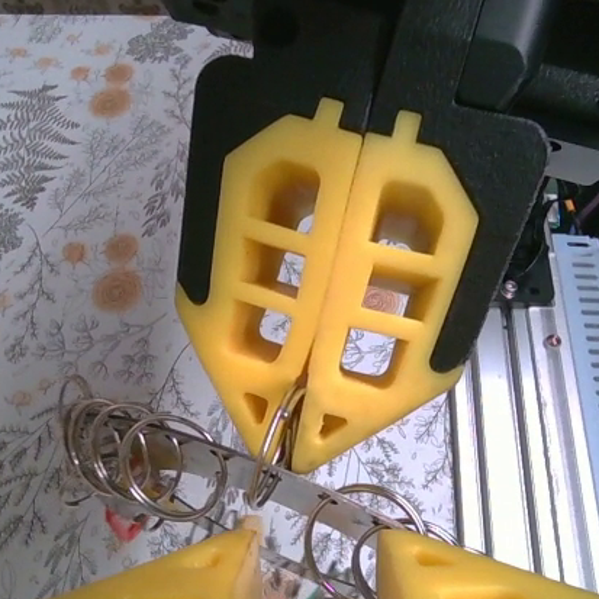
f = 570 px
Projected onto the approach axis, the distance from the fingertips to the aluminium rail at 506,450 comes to 247 mm.
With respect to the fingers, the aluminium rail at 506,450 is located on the right.
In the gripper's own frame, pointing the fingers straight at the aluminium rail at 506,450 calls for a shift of 133 mm to the right and 158 mm down.
